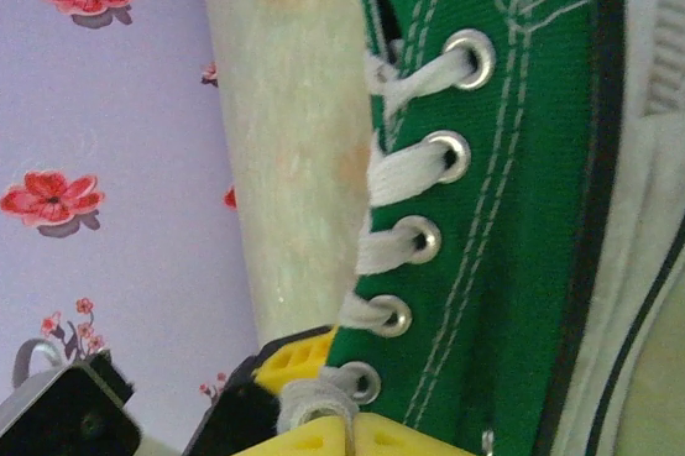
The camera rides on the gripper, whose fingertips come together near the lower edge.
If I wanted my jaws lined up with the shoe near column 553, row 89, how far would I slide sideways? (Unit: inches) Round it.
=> 1 in to the right
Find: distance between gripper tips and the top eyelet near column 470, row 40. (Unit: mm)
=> 74 mm
